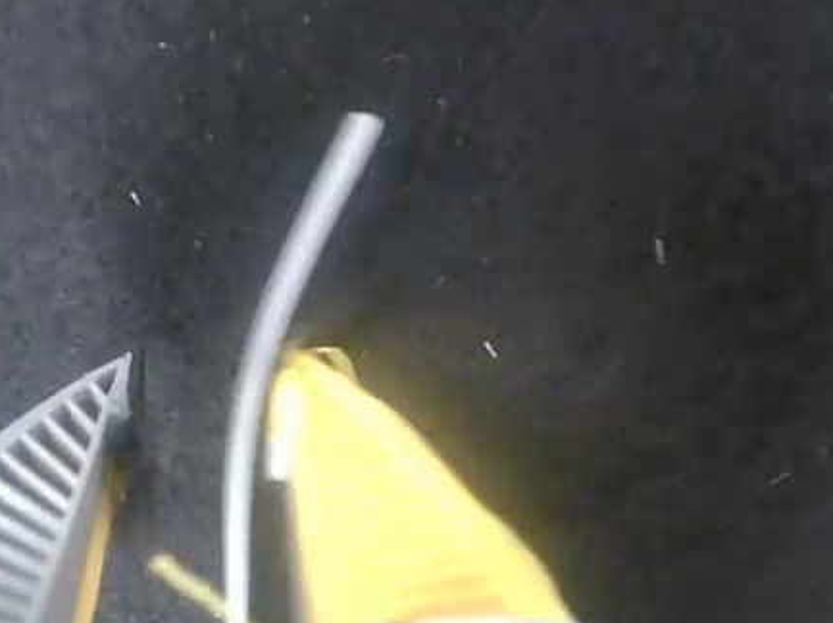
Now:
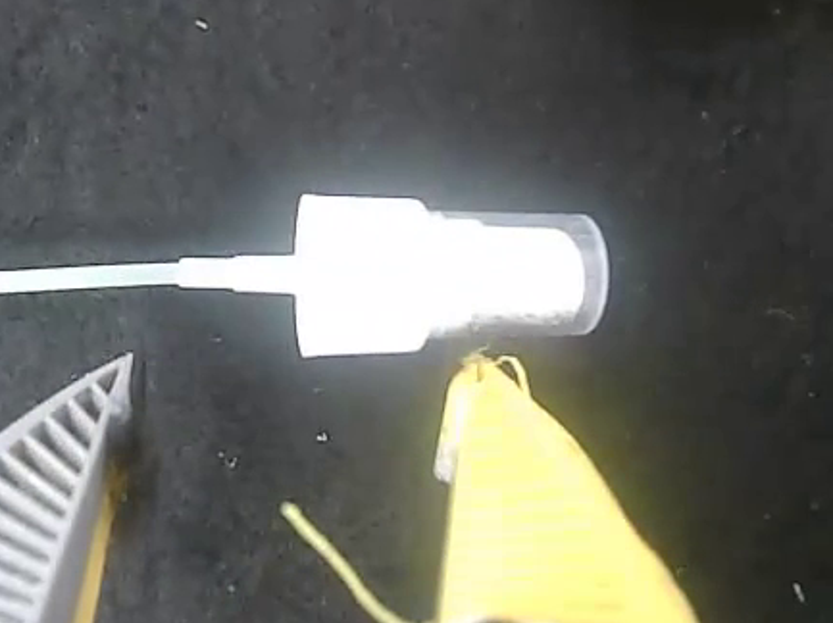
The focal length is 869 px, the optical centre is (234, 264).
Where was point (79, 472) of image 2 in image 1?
on the gripper
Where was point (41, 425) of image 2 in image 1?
on the gripper
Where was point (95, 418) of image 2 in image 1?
on the gripper
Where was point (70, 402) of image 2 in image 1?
on the gripper
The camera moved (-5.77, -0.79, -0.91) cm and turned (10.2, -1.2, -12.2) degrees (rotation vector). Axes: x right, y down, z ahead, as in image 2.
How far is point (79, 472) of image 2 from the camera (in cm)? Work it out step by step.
Same point in image 1: it moves with the camera, so can't triangulate
Depth ≈ 10.7 cm
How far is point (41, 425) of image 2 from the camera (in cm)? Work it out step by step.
Same point in image 1: it moves with the camera, so can't triangulate
Depth ≈ 11.2 cm
